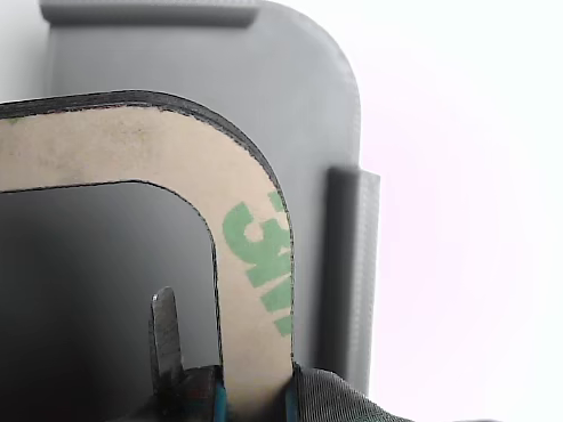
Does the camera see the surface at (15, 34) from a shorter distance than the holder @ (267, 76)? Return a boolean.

False

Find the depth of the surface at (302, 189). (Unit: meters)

0.210 meters

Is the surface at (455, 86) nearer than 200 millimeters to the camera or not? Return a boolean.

False

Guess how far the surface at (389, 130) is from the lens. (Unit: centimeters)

27.1 centimeters

